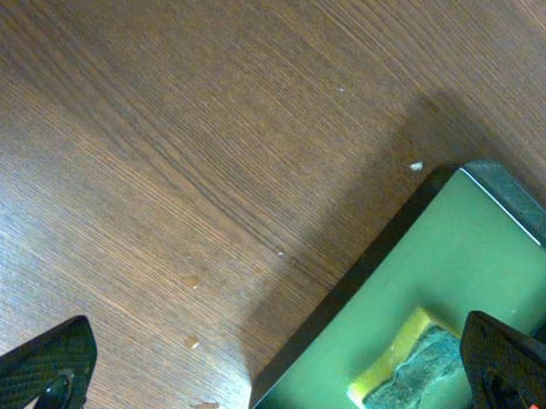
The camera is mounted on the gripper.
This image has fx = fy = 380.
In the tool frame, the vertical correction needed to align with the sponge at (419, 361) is 6.7 inches down.
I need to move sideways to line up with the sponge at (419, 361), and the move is 4.3 inches right.
